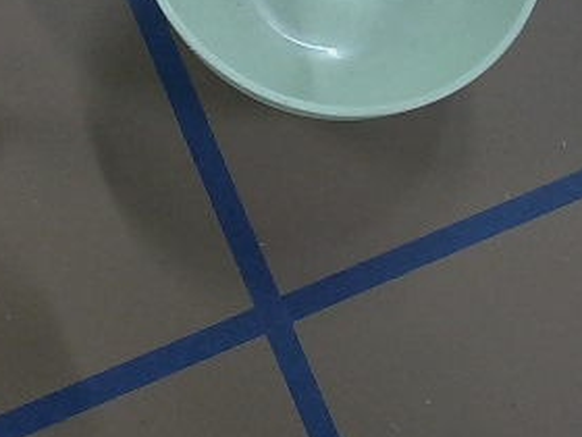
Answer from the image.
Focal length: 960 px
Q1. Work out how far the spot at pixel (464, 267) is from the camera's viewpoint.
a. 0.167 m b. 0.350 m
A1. b

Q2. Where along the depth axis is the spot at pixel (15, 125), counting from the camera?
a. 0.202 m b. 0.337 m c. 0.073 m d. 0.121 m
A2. b

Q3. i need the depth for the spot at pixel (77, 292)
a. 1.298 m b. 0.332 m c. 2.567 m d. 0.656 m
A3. b

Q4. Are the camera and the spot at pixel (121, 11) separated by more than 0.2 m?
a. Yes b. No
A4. a

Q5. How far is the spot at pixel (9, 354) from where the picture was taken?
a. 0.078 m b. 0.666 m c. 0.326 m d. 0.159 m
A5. c

